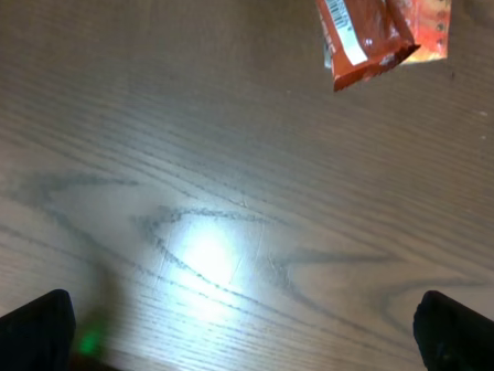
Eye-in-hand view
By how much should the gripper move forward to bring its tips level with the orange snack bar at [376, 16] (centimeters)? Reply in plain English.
Looking down the gripper's axis, the fingertips are behind the orange snack bar at [376, 16] by 14.8 cm.
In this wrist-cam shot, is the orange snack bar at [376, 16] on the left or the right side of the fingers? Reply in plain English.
Relative to the end effector, the orange snack bar at [376, 16] falls on the right.
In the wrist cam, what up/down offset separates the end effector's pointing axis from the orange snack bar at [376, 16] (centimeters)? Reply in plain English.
Relative to where the jaws point in the wrist view, the orange snack bar at [376, 16] is 6.9 cm up.
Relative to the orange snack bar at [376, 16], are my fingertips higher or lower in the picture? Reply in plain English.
In the picture, the fingertips appear lower than the orange snack bar at [376, 16].
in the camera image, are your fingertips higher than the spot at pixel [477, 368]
Yes.
